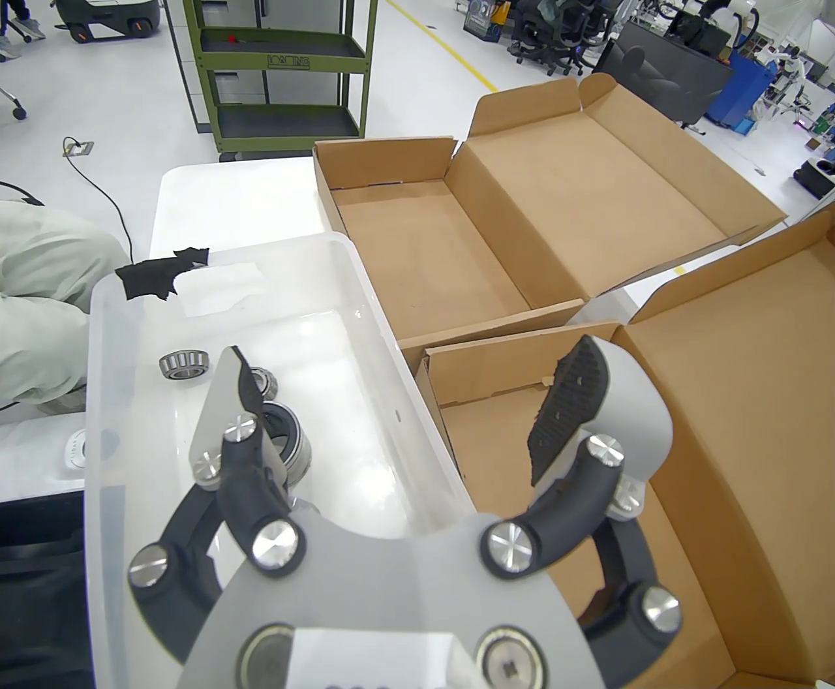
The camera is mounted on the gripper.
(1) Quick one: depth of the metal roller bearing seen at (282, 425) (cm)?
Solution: 21.6
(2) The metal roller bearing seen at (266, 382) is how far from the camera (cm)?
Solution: 28.0
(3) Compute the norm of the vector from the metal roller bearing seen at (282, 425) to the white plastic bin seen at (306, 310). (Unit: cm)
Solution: 14.9
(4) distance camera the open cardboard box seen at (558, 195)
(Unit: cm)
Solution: 38.3
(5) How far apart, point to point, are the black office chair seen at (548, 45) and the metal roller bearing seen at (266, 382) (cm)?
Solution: 421.0
